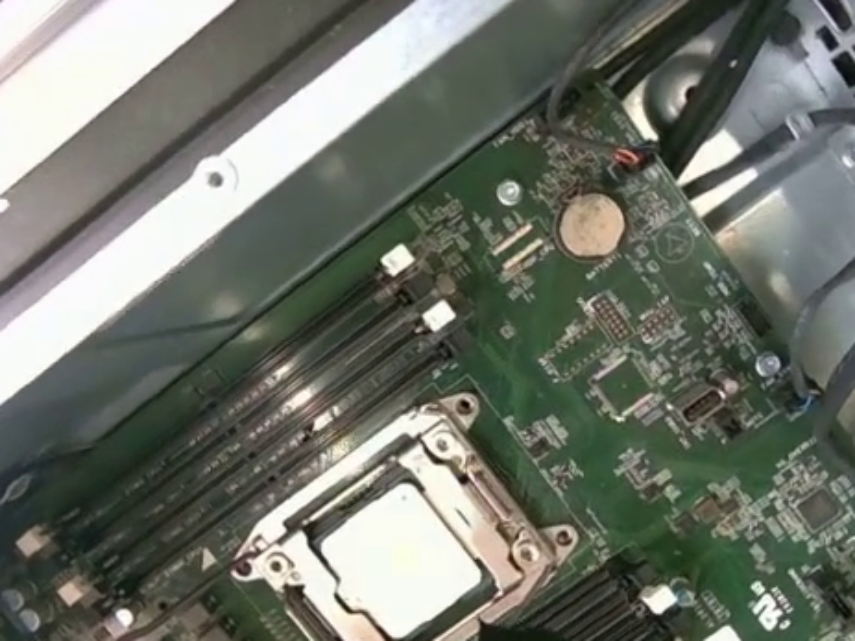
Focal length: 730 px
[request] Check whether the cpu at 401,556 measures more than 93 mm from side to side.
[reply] no
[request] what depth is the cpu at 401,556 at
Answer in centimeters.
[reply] 24.2
